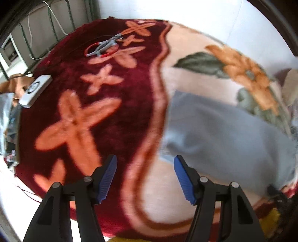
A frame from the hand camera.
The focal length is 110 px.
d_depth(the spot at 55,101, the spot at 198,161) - 3 centimetres
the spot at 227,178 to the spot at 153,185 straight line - 13 centimetres
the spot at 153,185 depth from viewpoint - 14 centimetres
